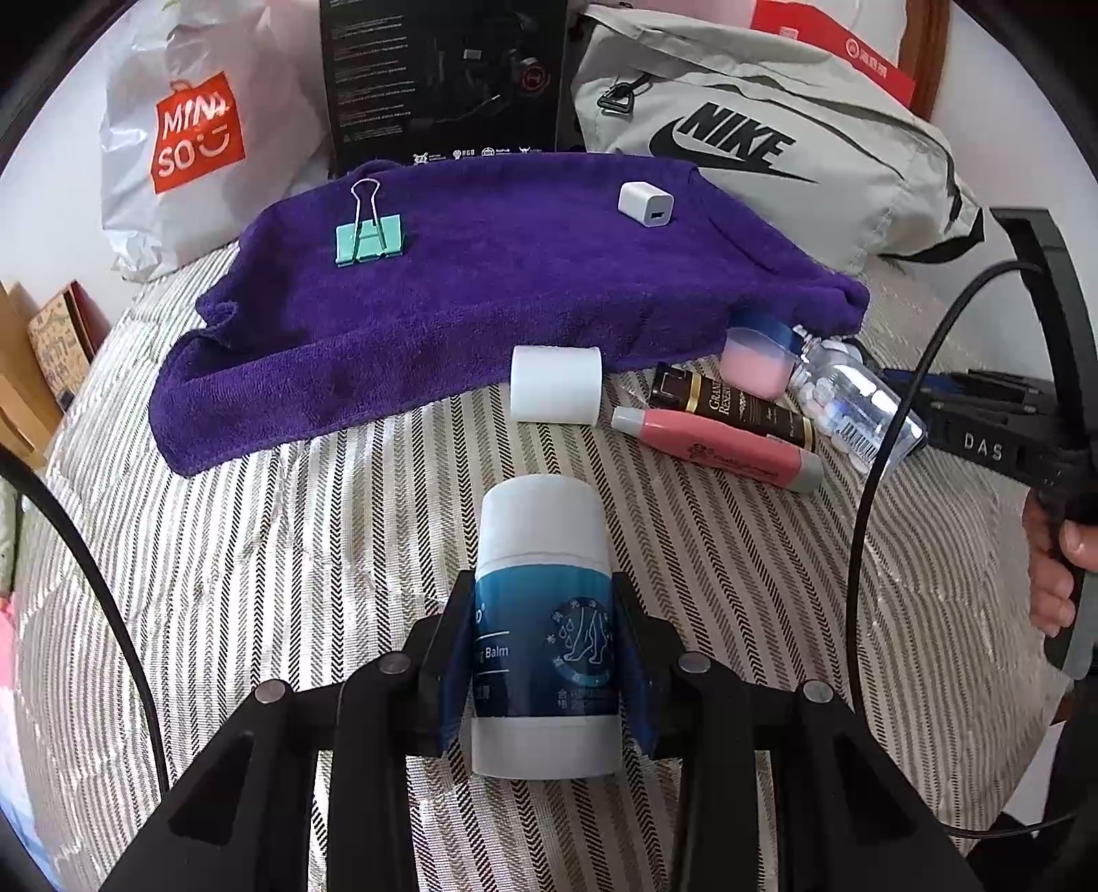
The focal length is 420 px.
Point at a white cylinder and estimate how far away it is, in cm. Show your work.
Location: (556, 384)
Opposite edges: (510, 383), (602, 387)
Span in the image = sqrt((602 - 510)**2 + (387 - 383)**2) = 92 px
Physical span ~ 3.1 cm
Depth = focal length * physical span / span in the image = 420 * 3.1 / 92 = 14.2 cm
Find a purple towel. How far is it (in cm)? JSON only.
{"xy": [481, 289], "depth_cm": 19.6}
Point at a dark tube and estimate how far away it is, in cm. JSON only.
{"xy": [735, 407], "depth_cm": 15.8}
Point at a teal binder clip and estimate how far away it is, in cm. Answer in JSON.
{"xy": [367, 237], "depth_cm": 20.6}
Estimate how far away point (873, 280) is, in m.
0.282
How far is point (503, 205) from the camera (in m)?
0.254
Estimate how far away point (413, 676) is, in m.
0.071
